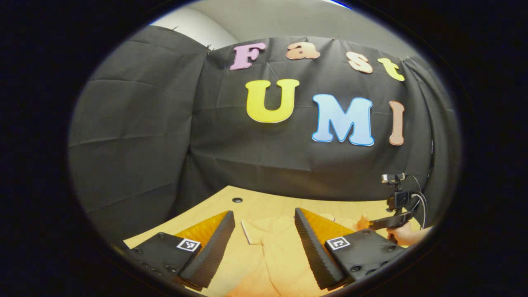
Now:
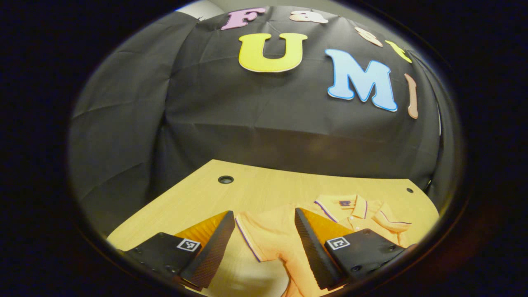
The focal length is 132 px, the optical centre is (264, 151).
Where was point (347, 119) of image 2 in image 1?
[327, 157]
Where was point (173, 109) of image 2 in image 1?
[197, 143]
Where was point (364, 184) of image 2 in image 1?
[339, 206]
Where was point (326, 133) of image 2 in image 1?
[309, 169]
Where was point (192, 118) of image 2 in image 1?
[214, 153]
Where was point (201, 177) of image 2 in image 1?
[218, 198]
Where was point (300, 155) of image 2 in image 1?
[290, 184]
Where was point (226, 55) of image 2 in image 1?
[237, 103]
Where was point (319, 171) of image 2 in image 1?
[305, 196]
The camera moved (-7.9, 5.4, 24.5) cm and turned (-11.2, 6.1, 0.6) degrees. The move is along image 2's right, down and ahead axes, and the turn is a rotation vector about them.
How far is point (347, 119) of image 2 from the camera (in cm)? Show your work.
Match in image 1: (327, 157)
Lens distortion: too large to triangulate
Depth by eye ≈ 48.0 cm
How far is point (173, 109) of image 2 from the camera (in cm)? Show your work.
Match in image 1: (197, 143)
Lens distortion: too large to triangulate
Depth by eye ≈ 62.3 cm
